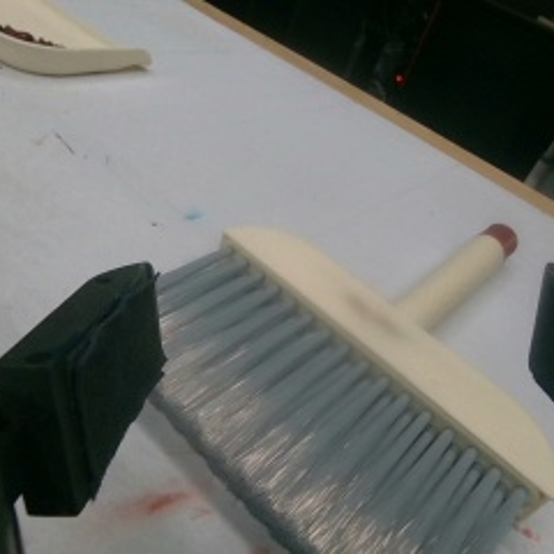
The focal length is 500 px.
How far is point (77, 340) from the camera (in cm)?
7.2
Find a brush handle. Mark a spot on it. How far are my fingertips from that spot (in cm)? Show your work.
Where the fingertips would meet: at (345, 315), depth ≈ 11.2 cm
Brush handle: at (474, 261), depth ≈ 27.3 cm
Forward = object depth - fingertip depth = 27.3 - 11.2 = 16.1 cm
Right of the fingertips ≈ 8.3 cm
Down from the fingertips ≈ -1.7 cm
Straight-line distance = √(forward² + right² + down²) = √(16.1² + 8.3² + (-1.7)²) = 18.2 cm
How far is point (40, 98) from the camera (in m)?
0.304
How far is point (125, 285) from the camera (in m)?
0.089
